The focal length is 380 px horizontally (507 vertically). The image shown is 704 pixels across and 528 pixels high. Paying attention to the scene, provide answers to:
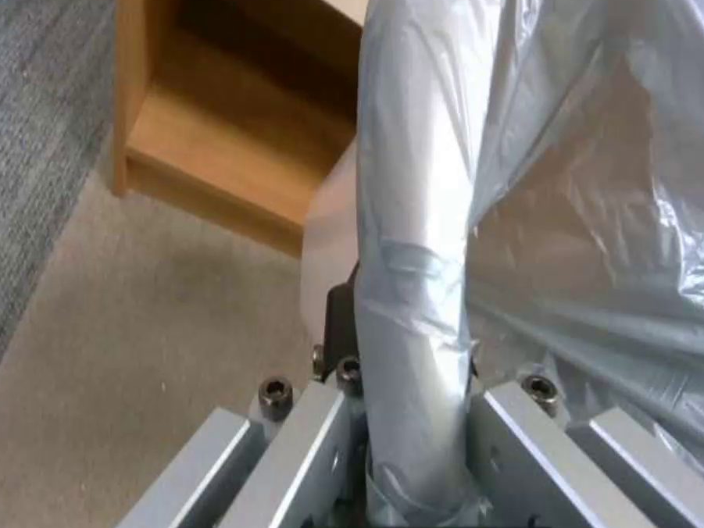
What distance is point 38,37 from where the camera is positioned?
1.624ft

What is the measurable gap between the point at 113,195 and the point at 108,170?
0.030 metres

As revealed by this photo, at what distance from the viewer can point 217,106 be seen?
50.2cm

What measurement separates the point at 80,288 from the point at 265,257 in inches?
8.31

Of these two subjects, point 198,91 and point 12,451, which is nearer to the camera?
point 12,451

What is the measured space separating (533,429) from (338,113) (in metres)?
0.590

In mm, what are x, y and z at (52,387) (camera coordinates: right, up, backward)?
(-281, -87, -352)

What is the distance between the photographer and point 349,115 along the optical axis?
0.641m

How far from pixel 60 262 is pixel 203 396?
0.601ft

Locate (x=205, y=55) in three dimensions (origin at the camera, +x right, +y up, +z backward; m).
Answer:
(-0.203, 0.217, -0.529)

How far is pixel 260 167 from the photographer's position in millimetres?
497

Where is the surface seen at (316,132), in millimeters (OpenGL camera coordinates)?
(-55, 150, -582)

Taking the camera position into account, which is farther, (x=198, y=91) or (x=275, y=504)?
(x=198, y=91)

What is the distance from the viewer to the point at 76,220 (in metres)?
0.422

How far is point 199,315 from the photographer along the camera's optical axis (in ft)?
1.469

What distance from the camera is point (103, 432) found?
357mm

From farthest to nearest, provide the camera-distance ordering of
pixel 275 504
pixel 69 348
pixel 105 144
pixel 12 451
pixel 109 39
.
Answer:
pixel 109 39 → pixel 105 144 → pixel 69 348 → pixel 12 451 → pixel 275 504

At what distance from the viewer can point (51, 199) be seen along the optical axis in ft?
1.378

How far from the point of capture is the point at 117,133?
406 mm

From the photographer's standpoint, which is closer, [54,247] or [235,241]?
[54,247]

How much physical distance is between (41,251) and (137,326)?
11.2 cm

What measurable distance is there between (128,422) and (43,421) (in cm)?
6.8

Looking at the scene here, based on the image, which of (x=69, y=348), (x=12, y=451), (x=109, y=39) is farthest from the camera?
(x=109, y=39)
